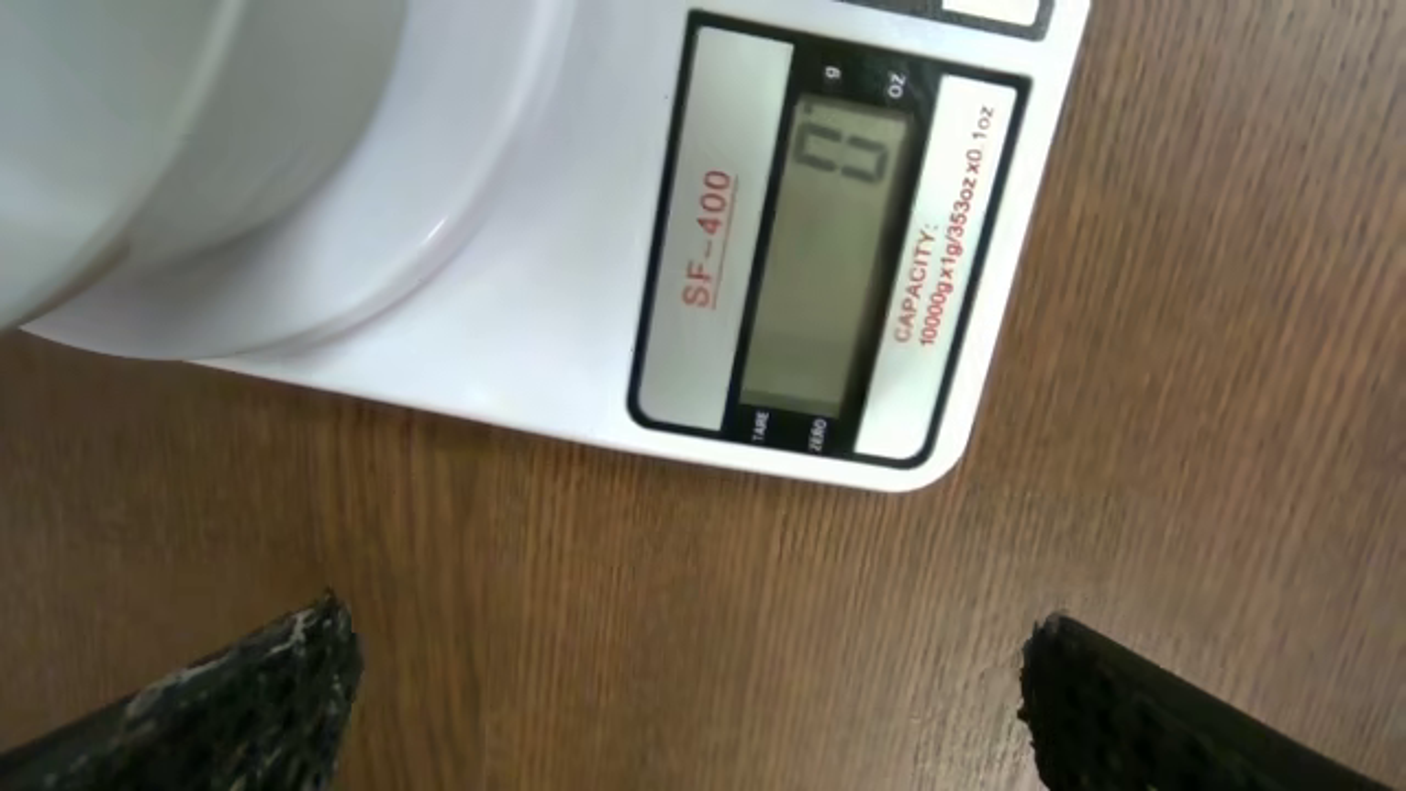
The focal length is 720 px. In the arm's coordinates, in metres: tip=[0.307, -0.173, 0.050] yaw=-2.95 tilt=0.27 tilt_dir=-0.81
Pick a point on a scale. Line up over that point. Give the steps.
Scale: at (655, 240)
Going straight down, the gripper lands at: (741, 493)
Error right in the picture ~ -0.012 m
Error up in the picture ~ 0.052 m
Picture right, in the arm's axes = (cos(yaw), sin(yaw)) = (cos(-2.95), sin(-2.95)) = (-0.982, -0.190)
Picture up, in the arm's axes = (-sin(yaw), cos(yaw)) = (0.190, -0.982)
Move = error right * picture right + error up * picture up = -0.012 * (-0.982, -0.190) + 0.052 * (0.190, -0.982) = (0.022, -0.049) m
New position = tip + move = (0.307, -0.173) + (0.022, -0.049) = (0.329, -0.222) m
Length of the move = sqrt(0.022**2 + (-0.049)**2) = 0.054 m
Lined up already (within 0.02 m)? 0.054 >= 0.02, so no
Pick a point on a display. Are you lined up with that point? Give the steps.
Display: at (846, 150)
Going straight down, the gripper lands at: (741, 493)
Error right in the picture ~ 0.018 m
Error up in the picture ~ 0.068 m
Picture right, in the arm's axes = (cos(yaw), sin(yaw)) = (cos(-2.95), sin(-2.95)) = (-0.982, -0.190)
Picture up, in the arm's axes = (-sin(yaw), cos(yaw)) = (0.190, -0.982)
Move = error right * picture right + error up * picture up = 0.018 * (-0.982, -0.190) + 0.068 * (0.190, -0.982) = (-0.005, -0.070) m
New position = tip + move = (0.307, -0.173) + (-0.005, -0.070) = (0.302, -0.243) m
Length of the move = sqrt((-0.005)**2 + (-0.070)**2) = 0.070 m
Lined up (within 0.02 m)? 0.070 >= 0.02, so no
